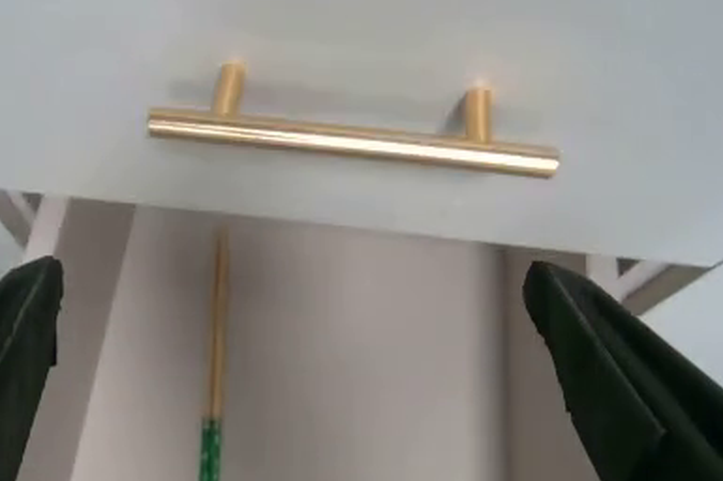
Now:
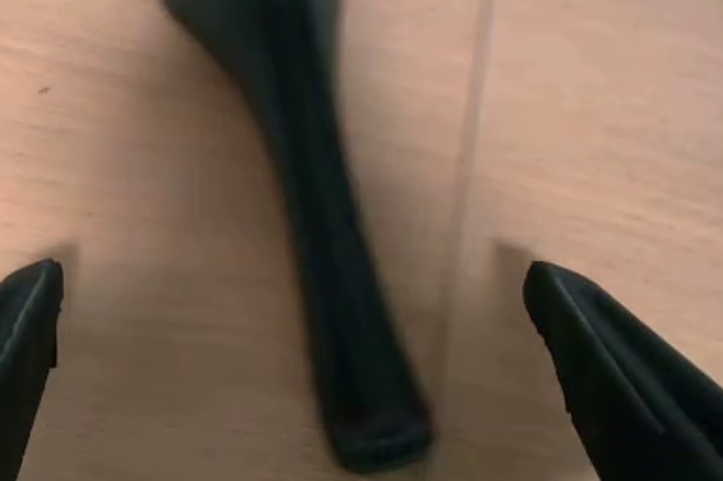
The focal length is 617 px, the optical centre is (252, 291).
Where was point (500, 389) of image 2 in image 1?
out of view
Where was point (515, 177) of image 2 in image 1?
out of view
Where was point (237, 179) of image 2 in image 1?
out of view
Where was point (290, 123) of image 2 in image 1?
out of view
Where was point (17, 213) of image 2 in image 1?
out of view
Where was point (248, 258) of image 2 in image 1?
out of view
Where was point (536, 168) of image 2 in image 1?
out of view
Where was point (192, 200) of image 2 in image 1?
out of view
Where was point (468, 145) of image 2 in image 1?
out of view
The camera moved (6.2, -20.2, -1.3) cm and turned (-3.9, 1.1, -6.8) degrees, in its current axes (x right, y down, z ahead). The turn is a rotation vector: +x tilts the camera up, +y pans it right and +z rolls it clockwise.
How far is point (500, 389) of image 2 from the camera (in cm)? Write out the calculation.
Same point in image 1: out of view, so can't triangulate
Depth by eye ≈ 15.3 cm
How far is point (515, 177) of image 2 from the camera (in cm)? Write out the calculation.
Same point in image 1: out of view, so can't triangulate
Depth by eye ≈ 16.3 cm
